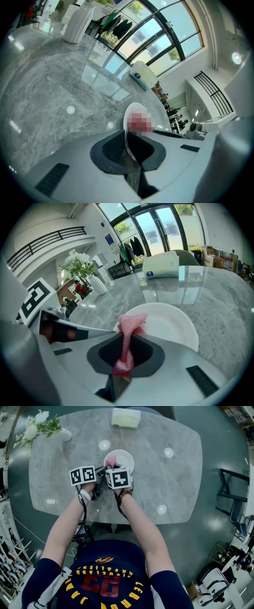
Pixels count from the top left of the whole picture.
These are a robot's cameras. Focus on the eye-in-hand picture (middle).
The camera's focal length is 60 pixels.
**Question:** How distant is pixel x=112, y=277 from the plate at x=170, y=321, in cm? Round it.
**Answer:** around 340 centimeters

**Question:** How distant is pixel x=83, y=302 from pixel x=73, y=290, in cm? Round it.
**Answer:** around 666 centimeters

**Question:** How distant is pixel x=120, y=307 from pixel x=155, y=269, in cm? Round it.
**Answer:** around 18 centimeters

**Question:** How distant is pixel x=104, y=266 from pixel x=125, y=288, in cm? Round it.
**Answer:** around 317 centimeters

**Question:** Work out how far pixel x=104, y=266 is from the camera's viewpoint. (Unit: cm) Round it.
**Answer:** around 262 centimeters

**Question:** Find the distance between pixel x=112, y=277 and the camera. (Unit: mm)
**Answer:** around 3058 millimeters

